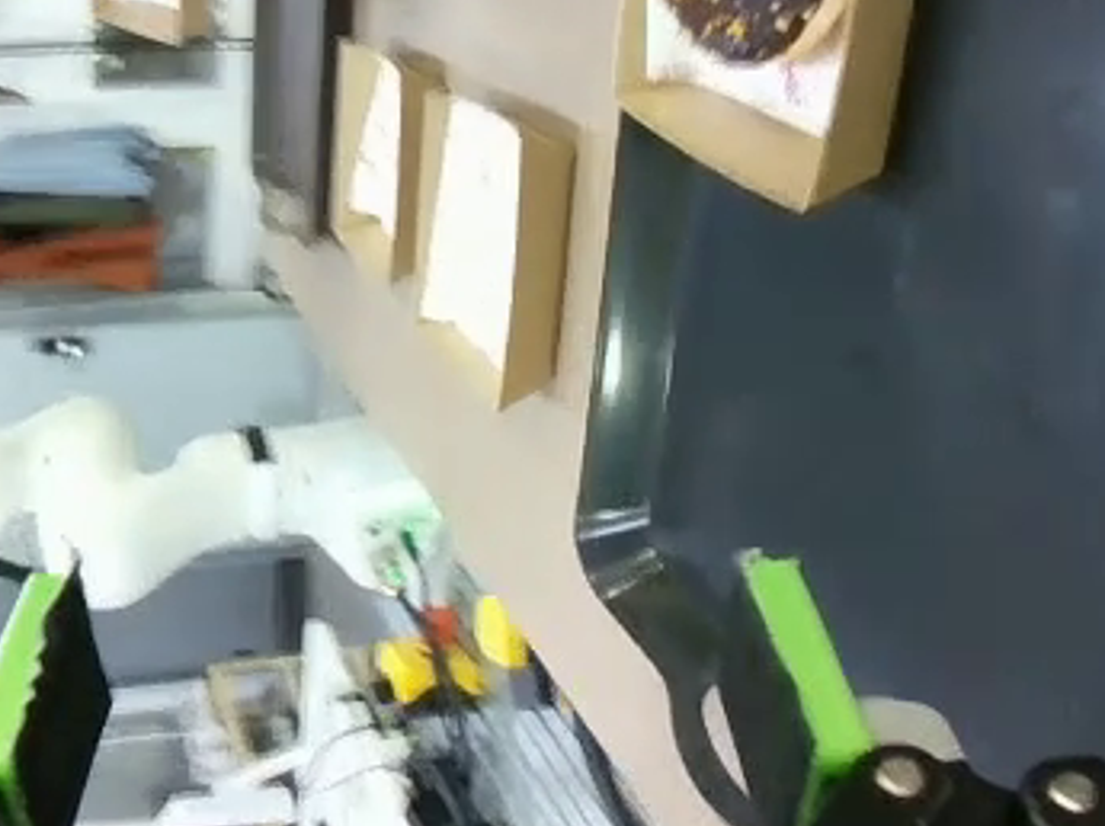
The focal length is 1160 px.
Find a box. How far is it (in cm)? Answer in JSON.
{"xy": [498, 168], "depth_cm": 57.9}
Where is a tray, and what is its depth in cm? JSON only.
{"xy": [981, 385], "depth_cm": 29.5}
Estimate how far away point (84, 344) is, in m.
4.473
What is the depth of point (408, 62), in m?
0.755
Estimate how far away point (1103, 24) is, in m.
0.245
